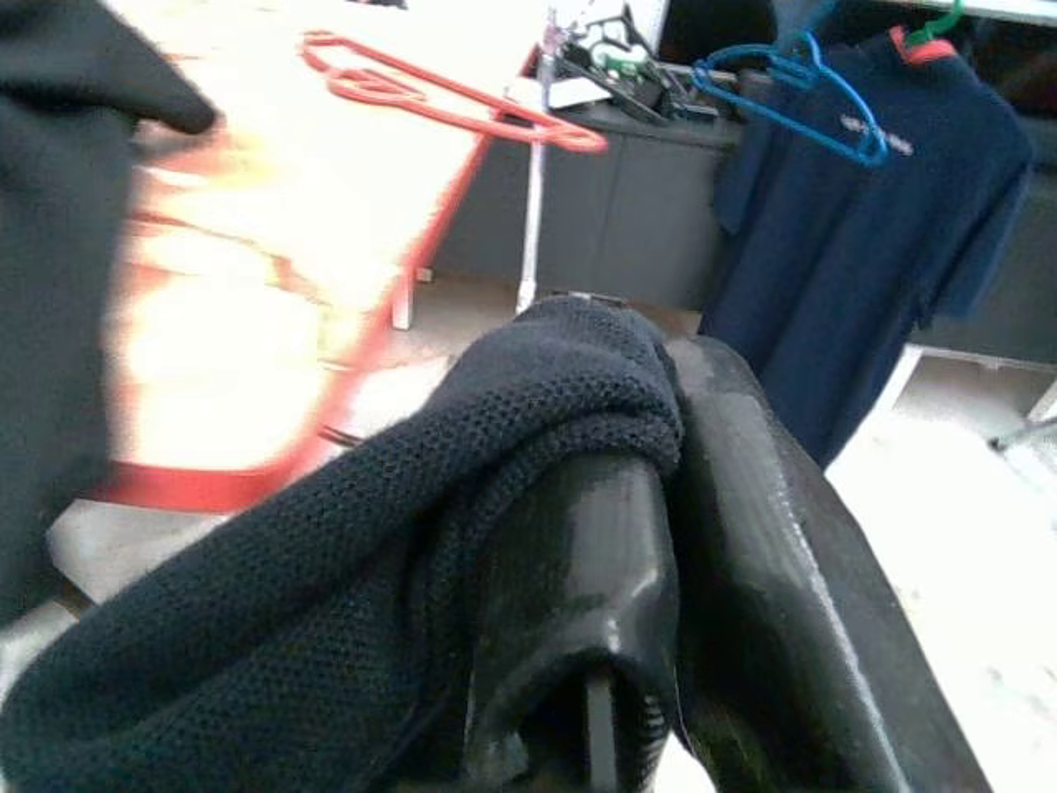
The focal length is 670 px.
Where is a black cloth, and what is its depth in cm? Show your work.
Location: (846, 251)
Edges: (748, 128), (946, 314)
Apparent span = √((946 - 748)² + (314 - 128)²) = 272 px
Physical span ≈ 36.8 cm
Depth = focal length · physical span / apparent span = 670 · 36.8 / 272 = 90.6 cm
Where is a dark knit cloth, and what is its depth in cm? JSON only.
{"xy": [281, 660], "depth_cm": 5.9}
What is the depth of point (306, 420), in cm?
21.0
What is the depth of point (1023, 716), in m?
0.916
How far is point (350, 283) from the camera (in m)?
0.259
